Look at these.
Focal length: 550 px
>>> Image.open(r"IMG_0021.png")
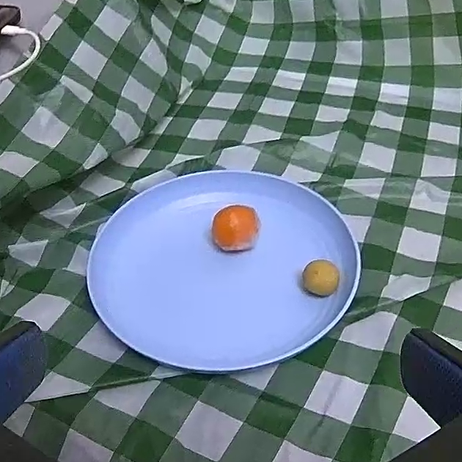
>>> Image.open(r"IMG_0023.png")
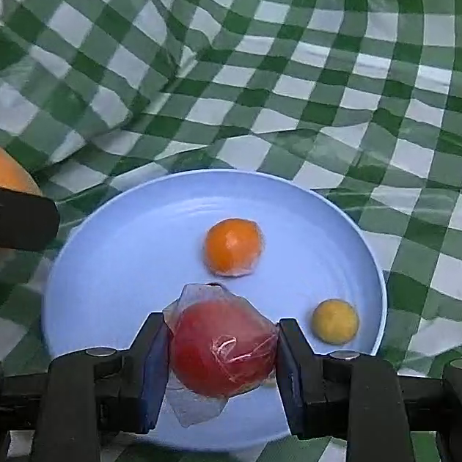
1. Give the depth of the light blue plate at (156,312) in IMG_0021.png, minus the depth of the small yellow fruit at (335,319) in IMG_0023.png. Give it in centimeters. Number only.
8.8
